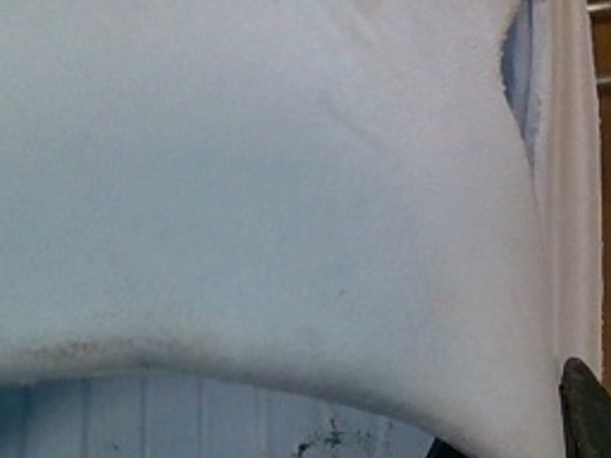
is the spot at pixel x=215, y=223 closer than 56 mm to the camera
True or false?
false
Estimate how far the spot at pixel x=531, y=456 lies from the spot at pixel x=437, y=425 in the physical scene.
~8 mm
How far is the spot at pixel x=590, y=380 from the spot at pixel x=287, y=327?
Close to 27 mm.
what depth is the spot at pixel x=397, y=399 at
Depth: 73 mm.
